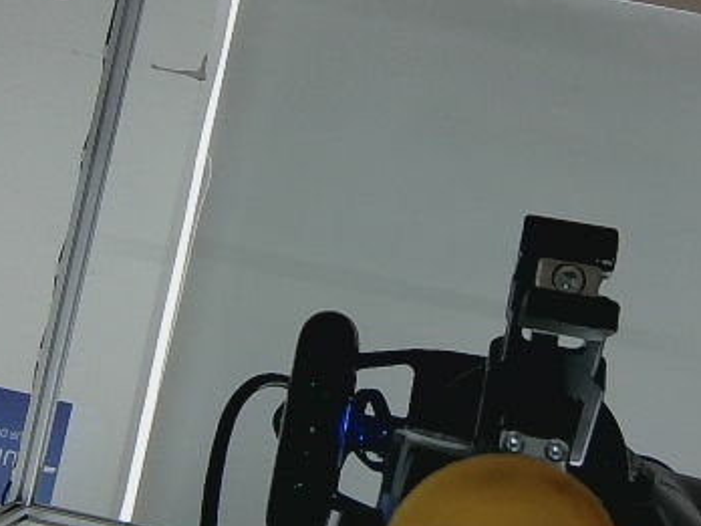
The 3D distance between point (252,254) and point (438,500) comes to 2.3 m.
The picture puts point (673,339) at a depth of 2.3 m.
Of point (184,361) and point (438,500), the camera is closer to point (438,500).
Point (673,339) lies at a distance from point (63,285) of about 1.5 m.
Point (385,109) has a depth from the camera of 2.4 m.
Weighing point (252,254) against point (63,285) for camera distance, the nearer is point (63,285).
